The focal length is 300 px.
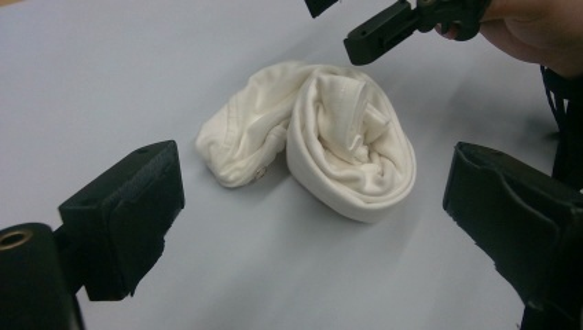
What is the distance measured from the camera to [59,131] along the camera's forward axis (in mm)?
218

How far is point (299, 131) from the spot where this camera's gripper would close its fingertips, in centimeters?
7.4

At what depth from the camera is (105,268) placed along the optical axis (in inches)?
2.45

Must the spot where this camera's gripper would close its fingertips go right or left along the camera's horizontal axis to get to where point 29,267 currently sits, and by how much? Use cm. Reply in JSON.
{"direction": "left", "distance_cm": 5.0}

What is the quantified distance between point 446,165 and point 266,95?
0.174 meters

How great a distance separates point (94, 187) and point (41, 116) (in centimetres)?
21.6

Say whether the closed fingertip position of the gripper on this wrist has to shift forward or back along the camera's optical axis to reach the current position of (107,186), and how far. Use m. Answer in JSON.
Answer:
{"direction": "back", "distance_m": 0.041}

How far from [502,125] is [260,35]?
0.281 meters

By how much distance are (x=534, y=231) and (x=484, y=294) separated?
0.184 meters

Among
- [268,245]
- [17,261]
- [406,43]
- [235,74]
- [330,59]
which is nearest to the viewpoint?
[17,261]

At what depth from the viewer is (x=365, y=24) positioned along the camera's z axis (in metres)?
0.173

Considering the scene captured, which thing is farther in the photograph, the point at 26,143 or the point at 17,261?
the point at 26,143

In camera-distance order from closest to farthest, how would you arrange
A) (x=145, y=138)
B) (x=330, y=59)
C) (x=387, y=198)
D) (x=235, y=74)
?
(x=387, y=198)
(x=145, y=138)
(x=235, y=74)
(x=330, y=59)

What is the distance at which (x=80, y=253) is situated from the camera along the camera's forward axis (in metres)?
0.061

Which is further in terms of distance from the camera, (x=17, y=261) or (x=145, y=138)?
(x=145, y=138)

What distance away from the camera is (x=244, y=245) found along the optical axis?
7.70 inches

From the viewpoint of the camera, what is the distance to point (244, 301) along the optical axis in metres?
0.177

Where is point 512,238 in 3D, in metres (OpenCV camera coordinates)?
(0.050, 0.017, 0.068)

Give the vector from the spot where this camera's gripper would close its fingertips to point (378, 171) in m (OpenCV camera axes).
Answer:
(0.048, 0.008, 0.072)

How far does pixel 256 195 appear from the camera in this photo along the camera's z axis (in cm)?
21.8

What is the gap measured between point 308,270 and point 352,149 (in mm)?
83

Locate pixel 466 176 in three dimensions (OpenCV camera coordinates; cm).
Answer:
(4.7, 0.3, 8.0)

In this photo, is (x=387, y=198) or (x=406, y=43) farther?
(x=406, y=43)

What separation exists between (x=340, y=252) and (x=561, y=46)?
0.656 ft

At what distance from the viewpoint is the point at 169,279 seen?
0.576 feet

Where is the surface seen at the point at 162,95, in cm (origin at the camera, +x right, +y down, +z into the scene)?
(-11.0, -6.0, 25.5)

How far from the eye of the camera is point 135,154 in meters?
0.083
